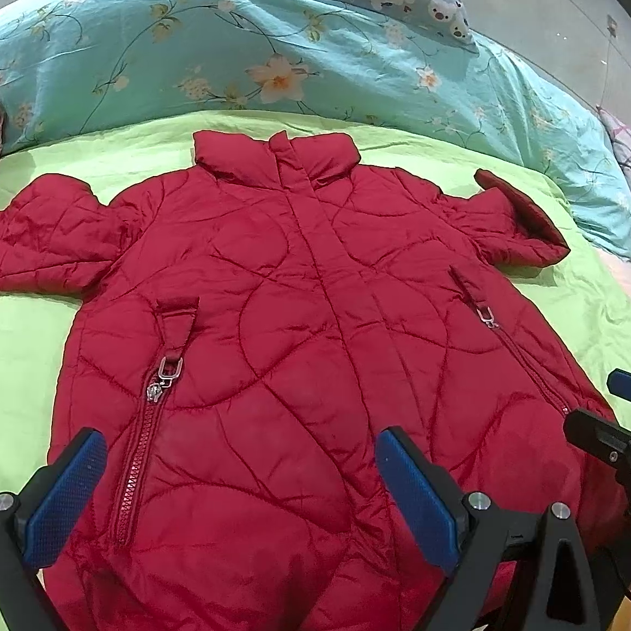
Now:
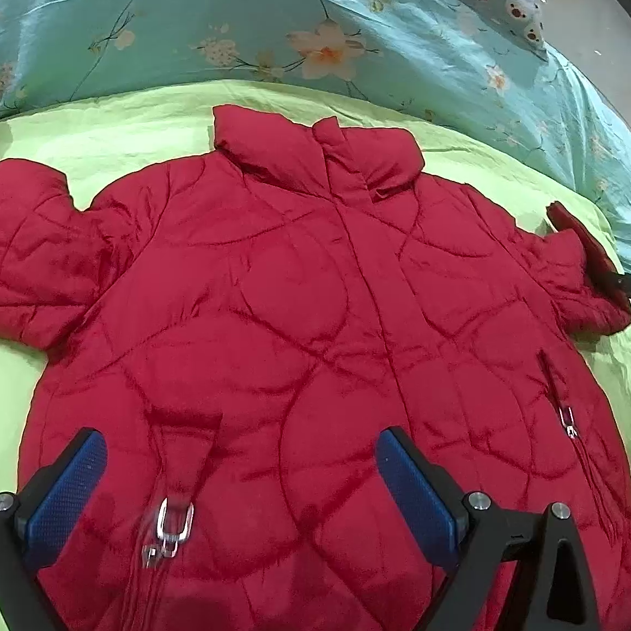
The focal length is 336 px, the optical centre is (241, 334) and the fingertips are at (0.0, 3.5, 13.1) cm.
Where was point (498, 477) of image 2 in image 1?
[414, 348]
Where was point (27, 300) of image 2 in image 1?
[70, 259]
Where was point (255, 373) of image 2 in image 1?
[222, 285]
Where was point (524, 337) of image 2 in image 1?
[436, 261]
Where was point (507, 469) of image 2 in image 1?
[424, 345]
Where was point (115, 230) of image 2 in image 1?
[128, 217]
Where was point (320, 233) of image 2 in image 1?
[270, 210]
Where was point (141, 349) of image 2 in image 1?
[149, 280]
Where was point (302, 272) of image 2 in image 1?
[255, 232]
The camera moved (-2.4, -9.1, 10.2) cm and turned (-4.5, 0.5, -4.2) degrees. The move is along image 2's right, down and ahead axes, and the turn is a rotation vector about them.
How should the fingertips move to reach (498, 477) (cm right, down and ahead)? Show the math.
Same point in image 1: (414, 348)
Lens distortion: too large to triangulate
Depth by eye ≈ 15.5 cm
Right of the camera ≈ 16.6 cm
Down from the camera ≈ 9.3 cm
From the fingertips = (right, down, depth) - fingertips = (16.6, 9.3, 15.5) - (0.0, 3.5, 13.1) = (16.6, 5.8, 2.4) cm
Would closing now pinch that exact spot? no
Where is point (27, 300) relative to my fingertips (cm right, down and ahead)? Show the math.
Same point in image 1: (70, 259)
Lens distortion: too large to triangulate
Depth by eye ≈ 20.1 cm
Right of the camera ≈ -15.0 cm
Down from the camera ≈ -2.4 cm
From the fingertips = (right, down, depth) - fingertips = (-15.0, -2.4, 20.1) - (0.0, 3.5, 13.1) = (-15.0, -5.9, 7.0) cm
Would closing now pinch that exact spot? no
